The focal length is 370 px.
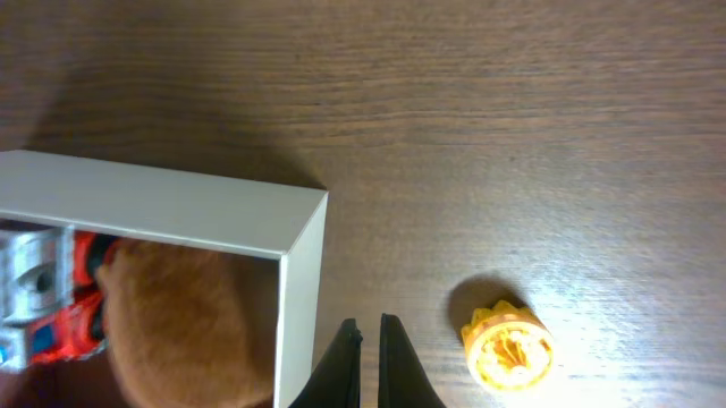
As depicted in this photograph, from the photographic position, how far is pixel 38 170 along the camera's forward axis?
0.19 metres

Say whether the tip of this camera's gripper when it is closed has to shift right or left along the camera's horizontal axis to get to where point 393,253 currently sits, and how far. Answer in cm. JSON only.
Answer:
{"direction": "right", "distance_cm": 2.1}

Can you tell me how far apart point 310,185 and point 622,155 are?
17.7cm

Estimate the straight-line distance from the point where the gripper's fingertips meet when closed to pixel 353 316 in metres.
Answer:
0.15

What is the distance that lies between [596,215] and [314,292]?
171mm

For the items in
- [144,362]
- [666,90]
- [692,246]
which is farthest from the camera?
[692,246]

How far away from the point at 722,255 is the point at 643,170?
0.07 m

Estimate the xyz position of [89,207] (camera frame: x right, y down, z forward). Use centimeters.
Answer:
(-11.2, 0.2, 15.0)

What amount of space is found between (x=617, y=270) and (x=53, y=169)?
326 mm

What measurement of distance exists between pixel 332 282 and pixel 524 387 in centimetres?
13.0

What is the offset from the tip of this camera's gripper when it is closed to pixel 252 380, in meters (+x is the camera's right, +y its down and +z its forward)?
(-0.048, 0.045, 0.069)

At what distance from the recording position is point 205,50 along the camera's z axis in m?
0.20

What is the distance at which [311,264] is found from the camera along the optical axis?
0.19 meters

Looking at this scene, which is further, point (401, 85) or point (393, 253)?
point (393, 253)

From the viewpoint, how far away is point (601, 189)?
0.684ft

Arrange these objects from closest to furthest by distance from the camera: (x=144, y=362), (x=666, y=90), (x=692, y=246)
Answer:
(x=144, y=362) → (x=666, y=90) → (x=692, y=246)

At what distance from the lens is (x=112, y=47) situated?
0.21 meters

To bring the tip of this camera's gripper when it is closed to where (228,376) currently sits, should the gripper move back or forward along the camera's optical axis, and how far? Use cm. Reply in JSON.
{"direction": "forward", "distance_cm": 6.9}

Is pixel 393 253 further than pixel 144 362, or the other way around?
pixel 393 253

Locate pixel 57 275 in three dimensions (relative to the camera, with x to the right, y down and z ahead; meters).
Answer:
(-0.158, 0.038, 0.191)

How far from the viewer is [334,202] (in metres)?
0.22

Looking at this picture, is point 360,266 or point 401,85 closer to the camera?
point 401,85

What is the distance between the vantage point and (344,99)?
20.5 cm

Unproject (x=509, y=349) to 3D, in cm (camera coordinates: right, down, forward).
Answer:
(8.7, 8.5, 21.2)

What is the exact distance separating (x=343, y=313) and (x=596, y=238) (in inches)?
6.34

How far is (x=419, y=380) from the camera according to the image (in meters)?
0.06

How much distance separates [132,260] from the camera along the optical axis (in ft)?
0.54
